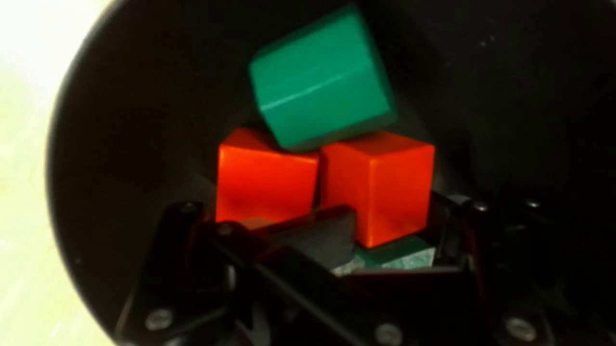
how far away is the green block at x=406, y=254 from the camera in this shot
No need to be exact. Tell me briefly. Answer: About 5 inches.
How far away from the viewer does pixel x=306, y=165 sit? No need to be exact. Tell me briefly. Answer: 5 inches, roughly.
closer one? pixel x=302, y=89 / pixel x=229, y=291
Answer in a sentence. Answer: Pixel x=229, y=291 is in front.
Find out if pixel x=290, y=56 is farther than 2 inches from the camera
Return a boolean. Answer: true
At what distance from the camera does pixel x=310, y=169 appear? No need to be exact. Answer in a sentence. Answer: I'd say 5 inches.
